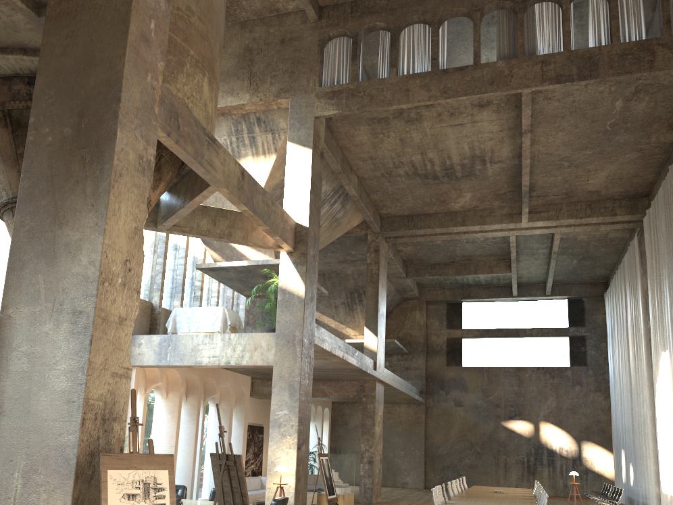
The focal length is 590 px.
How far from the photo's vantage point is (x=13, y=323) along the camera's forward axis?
552cm

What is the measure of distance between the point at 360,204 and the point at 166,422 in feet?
27.4

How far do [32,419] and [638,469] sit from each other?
18943mm

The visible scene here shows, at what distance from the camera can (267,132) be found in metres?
14.7

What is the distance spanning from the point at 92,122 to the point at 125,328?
203cm

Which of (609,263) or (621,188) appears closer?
(621,188)

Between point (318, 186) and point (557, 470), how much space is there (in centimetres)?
1836

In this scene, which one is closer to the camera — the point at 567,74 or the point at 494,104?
the point at 567,74

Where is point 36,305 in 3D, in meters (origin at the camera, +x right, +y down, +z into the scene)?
(-2.80, 0.49, 5.51)

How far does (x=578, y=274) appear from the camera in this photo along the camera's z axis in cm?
2554

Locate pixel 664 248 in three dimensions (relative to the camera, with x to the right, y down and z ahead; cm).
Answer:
(841, -9, 1540)

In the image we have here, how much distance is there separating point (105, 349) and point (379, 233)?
1535 centimetres

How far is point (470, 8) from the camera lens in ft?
43.5

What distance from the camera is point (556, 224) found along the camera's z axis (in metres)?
18.9

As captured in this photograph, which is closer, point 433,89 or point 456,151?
point 433,89

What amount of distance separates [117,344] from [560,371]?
2406 cm

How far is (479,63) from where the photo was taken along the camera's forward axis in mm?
12782

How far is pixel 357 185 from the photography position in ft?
57.6

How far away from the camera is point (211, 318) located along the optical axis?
45.7ft

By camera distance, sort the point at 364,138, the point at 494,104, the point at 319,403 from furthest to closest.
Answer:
the point at 319,403
the point at 364,138
the point at 494,104

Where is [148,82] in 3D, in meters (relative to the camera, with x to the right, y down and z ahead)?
(-1.95, -1.74, 6.43)

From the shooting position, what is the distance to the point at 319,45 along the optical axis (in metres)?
14.1

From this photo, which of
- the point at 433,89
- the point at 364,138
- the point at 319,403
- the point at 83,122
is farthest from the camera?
the point at 319,403
